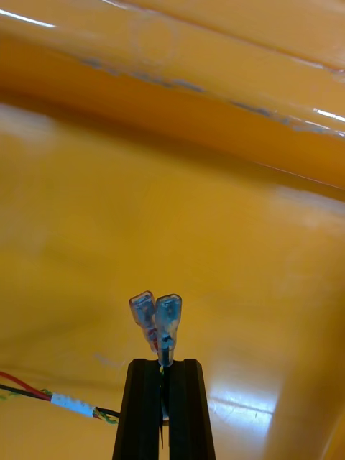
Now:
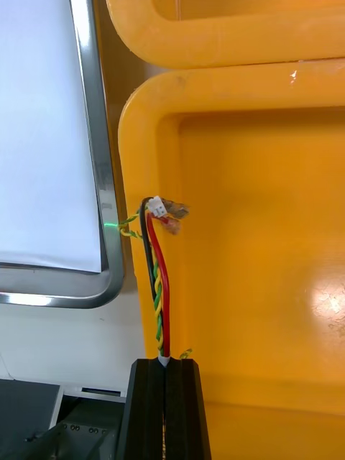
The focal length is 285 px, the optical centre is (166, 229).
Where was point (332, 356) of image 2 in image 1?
[26, 436]
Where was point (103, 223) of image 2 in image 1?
out of view
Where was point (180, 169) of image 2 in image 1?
out of view
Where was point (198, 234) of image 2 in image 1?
out of view
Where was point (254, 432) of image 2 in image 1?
out of view
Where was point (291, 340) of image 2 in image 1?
out of view
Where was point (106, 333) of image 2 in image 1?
out of view
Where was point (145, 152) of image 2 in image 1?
out of view
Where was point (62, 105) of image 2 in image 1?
out of view
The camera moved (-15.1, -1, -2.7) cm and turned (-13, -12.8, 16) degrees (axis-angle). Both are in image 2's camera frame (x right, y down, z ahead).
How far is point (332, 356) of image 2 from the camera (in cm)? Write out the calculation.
Match in image 1: (26, 436)
Lens distortion: small
Corrected for the turn = (26, 436) rotated by (13, 12.8, -16) degrees = (152, 359)
Disparity in x = 152 - 332 = -180 px
Pixels from centre = 152 - 166 = -14 px
Depth = (focal length × move right - pixels from centre × move ahead) / disparity = (285 × (-15.1) - (-14) × (-2.7)) / (-180) = (-4303.5 - 37.8) / (-180) = -4341.3 / (-180) = 24.1 cm
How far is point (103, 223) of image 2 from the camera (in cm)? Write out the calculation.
Match in image 1: out of view, so can't triangulate
Estimated depth ≈ 18.3 cm
